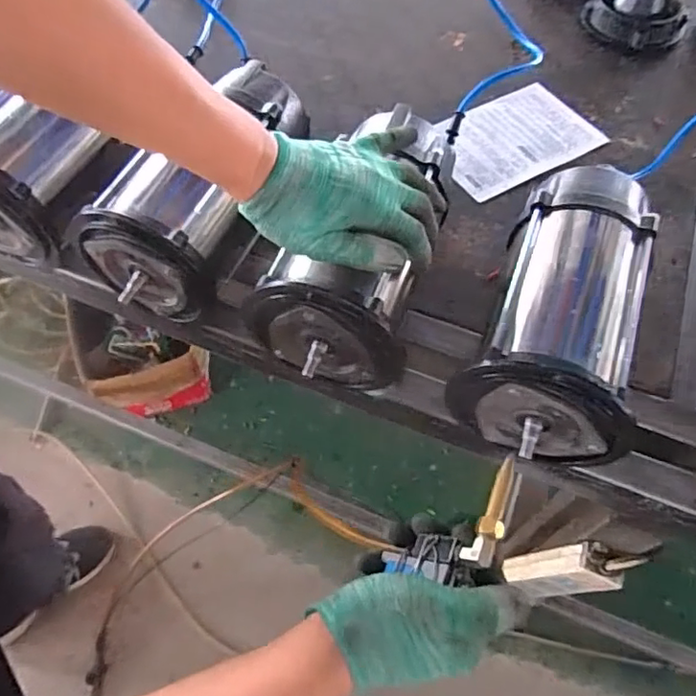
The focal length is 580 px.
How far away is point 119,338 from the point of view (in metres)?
1.27

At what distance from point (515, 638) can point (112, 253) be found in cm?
107.3

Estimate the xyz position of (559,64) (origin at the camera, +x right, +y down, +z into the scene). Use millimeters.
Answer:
(291, -389, 801)

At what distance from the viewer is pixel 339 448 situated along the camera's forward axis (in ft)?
4.42

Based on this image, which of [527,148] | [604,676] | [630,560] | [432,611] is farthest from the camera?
[604,676]

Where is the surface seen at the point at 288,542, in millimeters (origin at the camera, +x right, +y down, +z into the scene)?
(-127, 413, 1239)

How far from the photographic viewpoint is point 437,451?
1281mm

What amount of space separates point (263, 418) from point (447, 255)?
86.3cm

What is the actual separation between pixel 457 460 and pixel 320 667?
0.96 meters

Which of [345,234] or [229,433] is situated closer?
[345,234]

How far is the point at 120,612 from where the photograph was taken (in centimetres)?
117.3

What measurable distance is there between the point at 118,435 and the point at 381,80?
1009 mm

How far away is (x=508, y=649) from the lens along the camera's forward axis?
1.15m

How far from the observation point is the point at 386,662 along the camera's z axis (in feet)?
1.13

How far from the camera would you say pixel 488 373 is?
43.1 cm

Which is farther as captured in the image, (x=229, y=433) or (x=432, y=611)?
(x=229, y=433)

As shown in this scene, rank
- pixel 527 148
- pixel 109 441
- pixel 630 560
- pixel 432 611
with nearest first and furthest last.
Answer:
pixel 432 611, pixel 630 560, pixel 527 148, pixel 109 441

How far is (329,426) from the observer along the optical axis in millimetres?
1371

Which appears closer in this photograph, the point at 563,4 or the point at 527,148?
the point at 527,148

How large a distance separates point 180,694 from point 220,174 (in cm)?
31.6

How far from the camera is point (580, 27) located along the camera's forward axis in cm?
86.6

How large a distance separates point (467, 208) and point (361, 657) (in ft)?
1.62

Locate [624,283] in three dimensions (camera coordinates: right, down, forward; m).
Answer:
(0.239, -0.056, 0.503)
